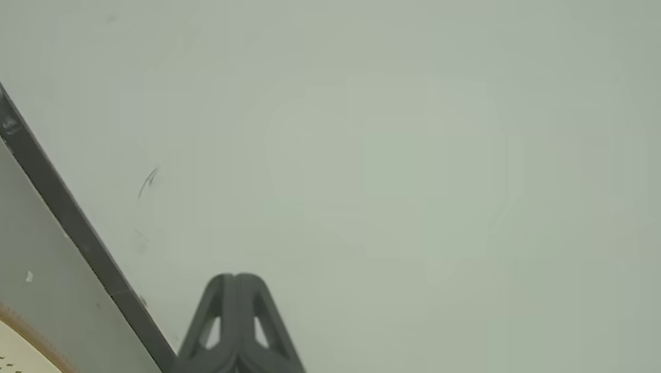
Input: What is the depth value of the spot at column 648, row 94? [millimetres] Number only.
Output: 557
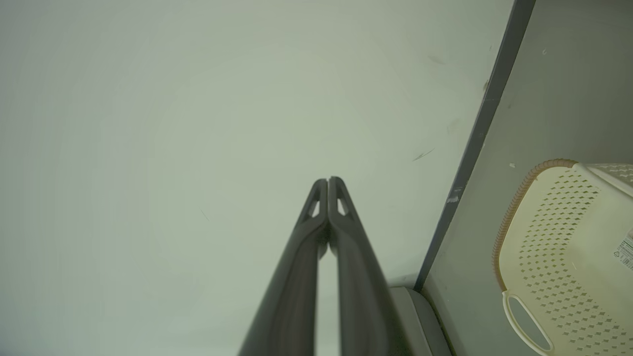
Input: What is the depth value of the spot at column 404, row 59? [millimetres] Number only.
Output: 493
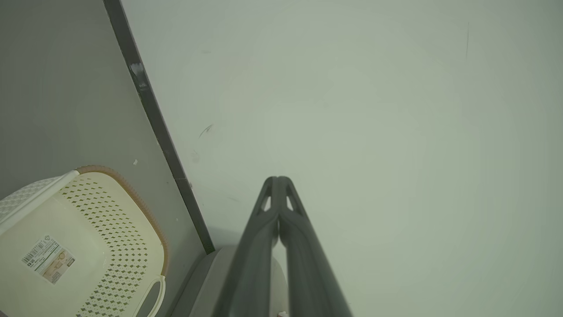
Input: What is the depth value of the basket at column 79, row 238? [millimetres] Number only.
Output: 400
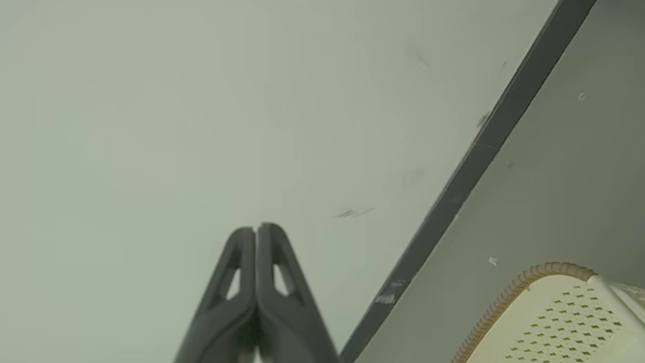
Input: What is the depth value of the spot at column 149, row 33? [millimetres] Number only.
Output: 486
